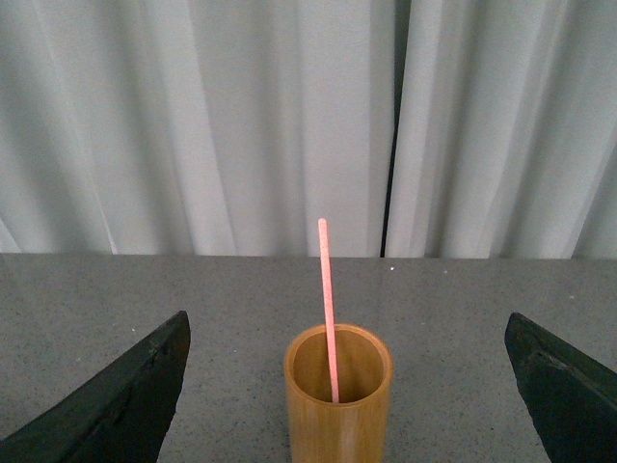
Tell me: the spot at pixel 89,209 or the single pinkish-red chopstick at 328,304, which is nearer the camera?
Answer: single pinkish-red chopstick at 328,304
